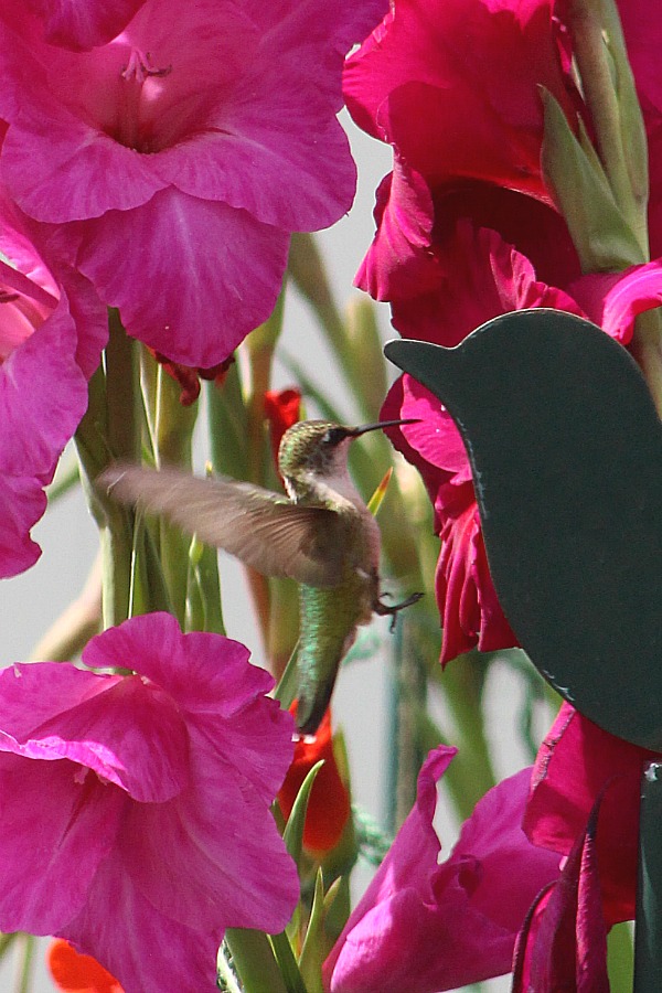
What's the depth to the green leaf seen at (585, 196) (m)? 0.392 meters.
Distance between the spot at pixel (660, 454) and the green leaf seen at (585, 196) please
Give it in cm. Straight line: 5.8 centimeters.
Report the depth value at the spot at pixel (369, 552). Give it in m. Roughly 0.516 meters.
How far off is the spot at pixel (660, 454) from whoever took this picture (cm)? The camera is 37.2 centimeters from the spot at pixel (660, 454).
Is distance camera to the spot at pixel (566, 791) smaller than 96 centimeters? Yep
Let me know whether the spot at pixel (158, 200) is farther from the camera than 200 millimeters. Yep
